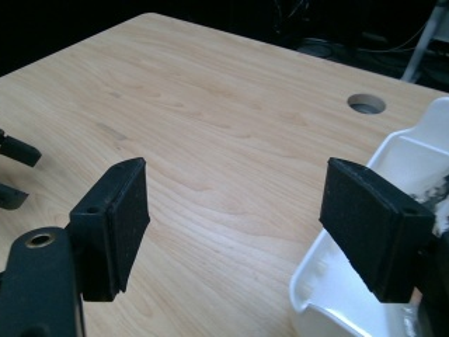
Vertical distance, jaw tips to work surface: 6.7 inches.
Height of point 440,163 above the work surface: 2.2 inches.
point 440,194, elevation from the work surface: 2.1 inches.
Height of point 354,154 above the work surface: 0.0 inches.
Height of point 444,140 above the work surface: 2.3 inches.
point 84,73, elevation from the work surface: 0.0 inches.
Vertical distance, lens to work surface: 10.1 inches.
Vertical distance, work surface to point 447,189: 2.4 inches.
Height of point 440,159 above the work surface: 2.3 inches.
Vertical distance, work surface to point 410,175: 1.3 inches.
